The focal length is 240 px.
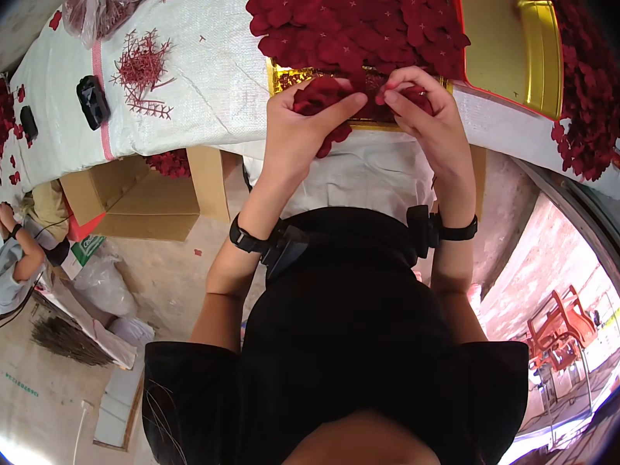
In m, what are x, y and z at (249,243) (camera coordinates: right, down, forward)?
(-0.069, 0.013, 0.269)

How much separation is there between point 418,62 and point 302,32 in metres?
0.14

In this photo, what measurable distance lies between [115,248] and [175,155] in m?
1.07

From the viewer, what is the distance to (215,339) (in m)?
0.23

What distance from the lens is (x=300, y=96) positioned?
19.2cm

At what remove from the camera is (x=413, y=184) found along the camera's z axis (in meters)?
0.36

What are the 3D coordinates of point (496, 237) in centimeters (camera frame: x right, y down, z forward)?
(116.6, 2.7, 114.9)

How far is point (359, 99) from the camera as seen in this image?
7.52 inches

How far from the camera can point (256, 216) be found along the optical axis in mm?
251

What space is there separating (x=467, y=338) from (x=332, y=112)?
297 mm

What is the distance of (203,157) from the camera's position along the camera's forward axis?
1.798 feet

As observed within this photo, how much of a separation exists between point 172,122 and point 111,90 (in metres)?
0.17

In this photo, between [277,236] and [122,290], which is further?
[122,290]

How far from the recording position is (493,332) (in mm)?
1917

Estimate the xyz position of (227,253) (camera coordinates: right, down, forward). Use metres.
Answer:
(-0.108, 0.027, 0.299)

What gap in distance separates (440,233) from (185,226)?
651 mm

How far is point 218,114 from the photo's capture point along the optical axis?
29.5 cm

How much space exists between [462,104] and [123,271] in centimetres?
208.6

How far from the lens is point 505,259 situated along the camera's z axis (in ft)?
4.02
